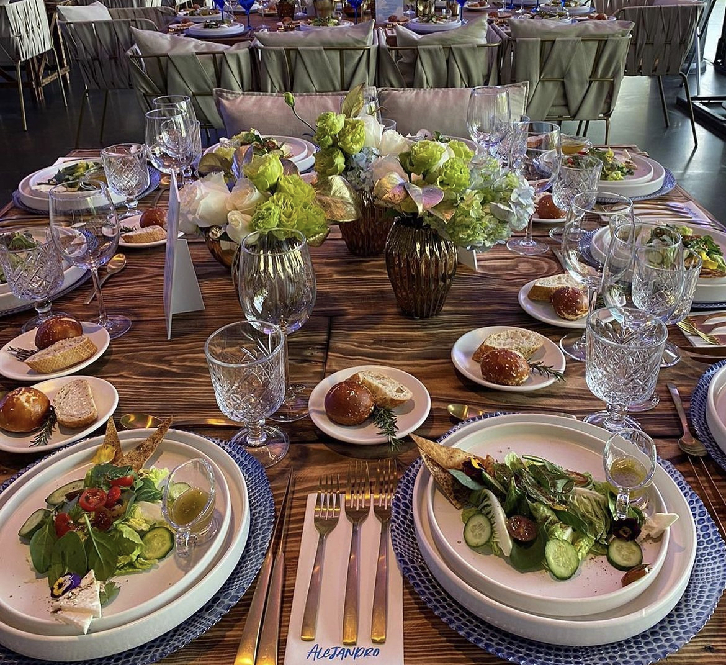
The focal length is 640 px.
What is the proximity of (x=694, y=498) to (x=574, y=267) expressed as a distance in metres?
0.55

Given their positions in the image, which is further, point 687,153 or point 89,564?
point 687,153

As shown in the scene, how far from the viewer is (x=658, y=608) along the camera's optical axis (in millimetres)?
689

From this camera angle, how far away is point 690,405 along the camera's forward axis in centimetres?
106

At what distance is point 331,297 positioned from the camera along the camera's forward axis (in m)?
1.44

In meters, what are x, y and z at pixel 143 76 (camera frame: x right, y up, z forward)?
(-1.20, 1.40, 3.53)

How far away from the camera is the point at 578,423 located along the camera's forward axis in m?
0.97

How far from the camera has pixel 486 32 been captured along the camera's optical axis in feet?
12.4

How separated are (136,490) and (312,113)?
1.79 m

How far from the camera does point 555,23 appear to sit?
12.1ft

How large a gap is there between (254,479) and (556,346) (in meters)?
0.61

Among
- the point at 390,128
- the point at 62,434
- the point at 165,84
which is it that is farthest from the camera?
the point at 165,84

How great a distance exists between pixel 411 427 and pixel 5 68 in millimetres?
7735

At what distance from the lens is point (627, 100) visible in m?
5.92

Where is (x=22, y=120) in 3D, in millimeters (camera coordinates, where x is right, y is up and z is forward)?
(-3038, 1885, 5730)

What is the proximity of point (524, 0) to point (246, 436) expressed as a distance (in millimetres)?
5819

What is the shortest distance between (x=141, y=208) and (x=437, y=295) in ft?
3.34

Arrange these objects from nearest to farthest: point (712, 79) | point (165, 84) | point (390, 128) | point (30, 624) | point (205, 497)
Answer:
1. point (30, 624)
2. point (205, 497)
3. point (390, 128)
4. point (165, 84)
5. point (712, 79)

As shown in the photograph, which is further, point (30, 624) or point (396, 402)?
point (396, 402)

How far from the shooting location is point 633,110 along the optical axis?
5.61 metres

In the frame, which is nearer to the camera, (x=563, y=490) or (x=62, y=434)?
(x=563, y=490)

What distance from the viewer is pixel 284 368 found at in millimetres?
992

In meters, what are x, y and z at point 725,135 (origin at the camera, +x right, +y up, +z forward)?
(2.80, 1.52, 4.98)
